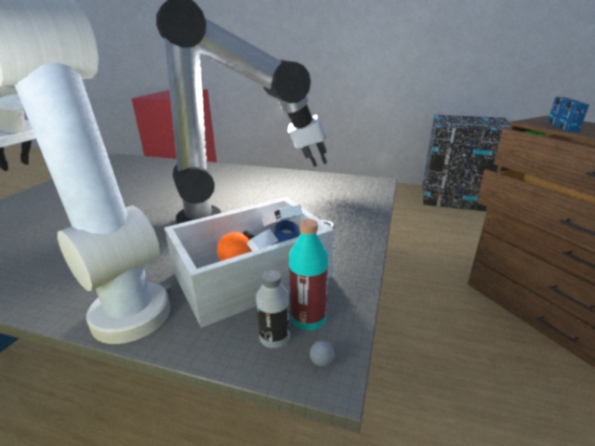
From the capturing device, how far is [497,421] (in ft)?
3.865

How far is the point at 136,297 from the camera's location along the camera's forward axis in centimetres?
62.9

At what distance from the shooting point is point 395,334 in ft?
5.011

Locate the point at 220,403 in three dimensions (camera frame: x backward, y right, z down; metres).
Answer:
(-1.247, -0.272, 0.641)

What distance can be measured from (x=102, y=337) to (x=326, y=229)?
1.502 ft

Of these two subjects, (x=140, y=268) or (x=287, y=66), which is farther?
(x=287, y=66)

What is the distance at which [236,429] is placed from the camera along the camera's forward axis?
1.164 metres

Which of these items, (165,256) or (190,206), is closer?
(165,256)

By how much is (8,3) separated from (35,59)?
0.063 m

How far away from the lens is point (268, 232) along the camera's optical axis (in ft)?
2.518

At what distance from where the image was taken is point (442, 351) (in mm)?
1439

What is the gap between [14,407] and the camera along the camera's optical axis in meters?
1.245

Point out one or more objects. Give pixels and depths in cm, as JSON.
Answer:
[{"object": "box", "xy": [282, 215], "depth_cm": 73.7}, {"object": "block", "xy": [262, 241], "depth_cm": 74.3}, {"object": "bottle", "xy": [308, 278], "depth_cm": 59.2}, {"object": "ball", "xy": [322, 353], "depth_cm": 55.5}]

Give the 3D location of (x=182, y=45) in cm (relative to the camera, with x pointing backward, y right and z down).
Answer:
(-76.8, -25.1, -38.7)

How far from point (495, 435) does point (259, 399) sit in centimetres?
101.0

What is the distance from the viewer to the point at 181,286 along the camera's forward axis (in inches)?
29.56

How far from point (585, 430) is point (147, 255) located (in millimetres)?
1451

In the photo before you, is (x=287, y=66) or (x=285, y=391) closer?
(x=285, y=391)
